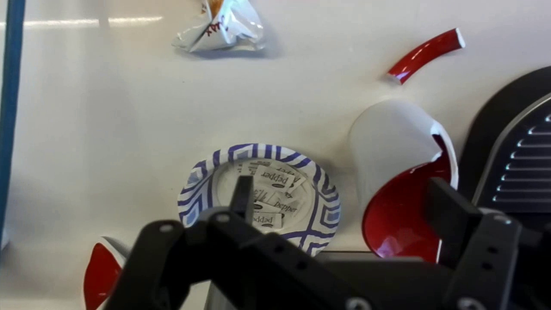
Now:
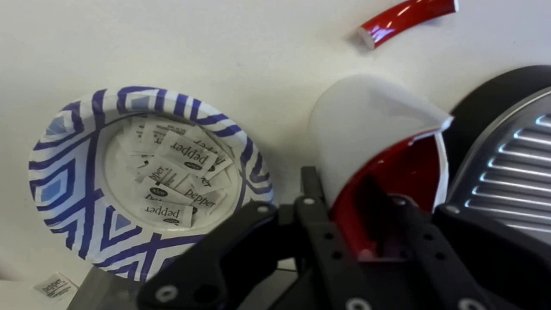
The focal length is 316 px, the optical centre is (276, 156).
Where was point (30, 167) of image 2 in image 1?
[178, 204]
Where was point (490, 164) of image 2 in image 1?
[512, 156]
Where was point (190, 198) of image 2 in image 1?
[278, 208]
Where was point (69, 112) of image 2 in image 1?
[199, 168]
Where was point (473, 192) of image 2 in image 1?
[502, 178]
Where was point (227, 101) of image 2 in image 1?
[293, 135]
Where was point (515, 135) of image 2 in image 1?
[530, 132]
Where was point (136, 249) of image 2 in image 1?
hidden
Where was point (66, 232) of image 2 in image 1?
hidden
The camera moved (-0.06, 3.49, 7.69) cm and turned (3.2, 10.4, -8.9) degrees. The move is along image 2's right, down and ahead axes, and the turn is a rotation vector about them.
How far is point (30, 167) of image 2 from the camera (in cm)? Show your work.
Match in image 1: (178, 204)
Lens distortion: small
With the camera's turn undone = (178, 204) rotated by (-3.2, -10.4, 8.9) degrees = (101, 205)
Shift in x = 101 − 30 = 71 px
Pixels from centre = 101 − 276 = -175 px
Depth = (focal length × move right − pixels from centre × move ahead) / shift = (316 × (-0.06) − (-175) × 7.69) / 71 = (-18.96 − (-1345.75)) / 71 = 1326.79 / 71 = 18.7 cm
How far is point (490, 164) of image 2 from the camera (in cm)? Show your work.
Match in image 1: (512, 156)
Lens distortion: small
With the camera's turn undone = (512, 156) rotated by (-3.2, -10.4, 8.9) degrees = (430, 201)
Shift in x = 430 − 490 = -60 px
Pixels from centre = 430 − 276 = 154 px
Depth = (focal length × move right − pixels from centre × move ahead) / shift = (316 × (-0.06) − 154 × 7.69) / (-60) = (-18.96 − 1184.26) / (-60) = -1203.22 / (-60) = 20.1 cm
